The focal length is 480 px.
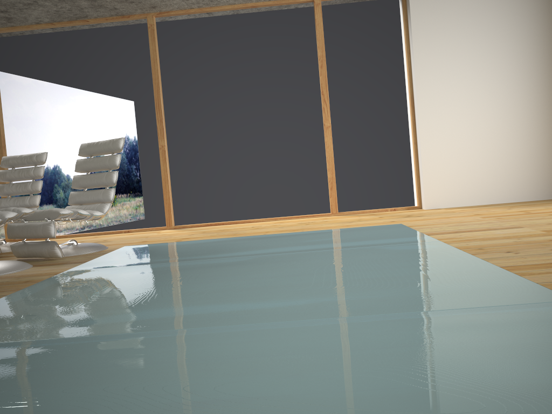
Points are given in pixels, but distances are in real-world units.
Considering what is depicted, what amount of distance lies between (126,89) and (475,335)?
493 centimetres

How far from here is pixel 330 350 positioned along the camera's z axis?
1.32m

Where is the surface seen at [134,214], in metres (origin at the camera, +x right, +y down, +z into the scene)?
(-1.62, 0.25, 5.48)

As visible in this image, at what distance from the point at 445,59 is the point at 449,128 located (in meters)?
0.74

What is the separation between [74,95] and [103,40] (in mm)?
704

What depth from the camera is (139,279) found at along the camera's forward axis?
8.52ft

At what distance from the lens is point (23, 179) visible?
5075 millimetres

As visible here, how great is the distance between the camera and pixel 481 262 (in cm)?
229

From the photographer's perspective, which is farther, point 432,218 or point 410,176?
point 410,176

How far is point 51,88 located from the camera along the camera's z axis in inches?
215

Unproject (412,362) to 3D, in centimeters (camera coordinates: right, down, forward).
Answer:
(34, 42, 119)

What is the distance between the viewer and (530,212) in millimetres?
4125

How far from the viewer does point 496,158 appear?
5.17 metres

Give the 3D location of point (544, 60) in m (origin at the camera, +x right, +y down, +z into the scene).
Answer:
(2.88, -1.41, 5.11)

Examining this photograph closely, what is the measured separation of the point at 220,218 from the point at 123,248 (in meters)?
1.57

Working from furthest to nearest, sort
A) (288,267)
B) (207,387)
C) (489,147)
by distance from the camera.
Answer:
(489,147), (288,267), (207,387)

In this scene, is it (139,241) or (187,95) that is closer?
(139,241)

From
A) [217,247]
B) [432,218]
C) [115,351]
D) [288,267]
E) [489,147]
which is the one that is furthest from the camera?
[489,147]

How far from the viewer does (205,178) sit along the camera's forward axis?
5.44 meters

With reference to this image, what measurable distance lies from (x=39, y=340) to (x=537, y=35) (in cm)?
545

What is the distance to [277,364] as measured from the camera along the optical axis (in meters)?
1.26

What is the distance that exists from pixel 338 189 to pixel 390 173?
0.61m

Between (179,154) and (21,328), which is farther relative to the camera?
(179,154)
